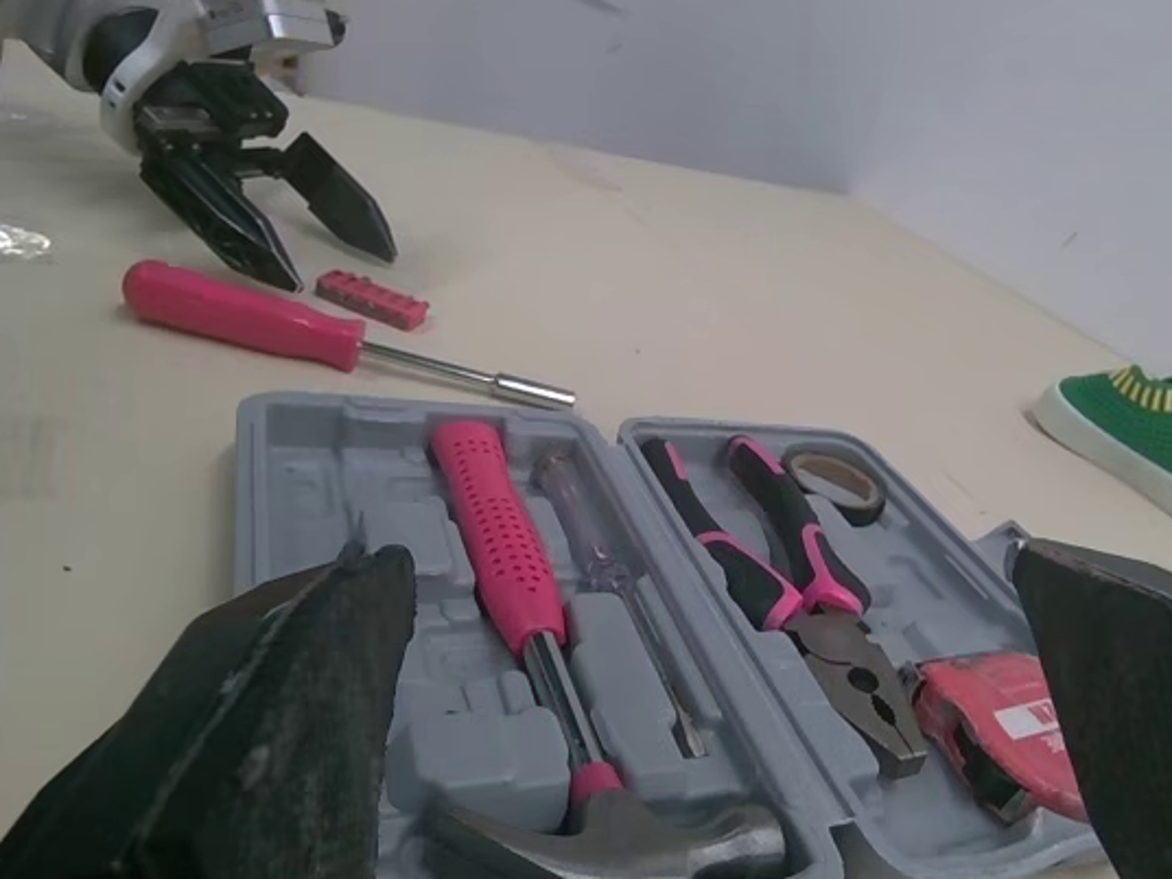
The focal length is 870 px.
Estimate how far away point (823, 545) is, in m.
0.292
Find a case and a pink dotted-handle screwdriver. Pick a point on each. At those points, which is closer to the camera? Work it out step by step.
Case: at (331, 466), depth ≈ 27.5 cm
Pink dotted-handle screwdriver: at (169, 296), depth ≈ 32.1 cm
Comparison: 27.5 < 32.1
Answer: case
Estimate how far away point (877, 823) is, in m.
0.214
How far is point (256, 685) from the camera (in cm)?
6.3
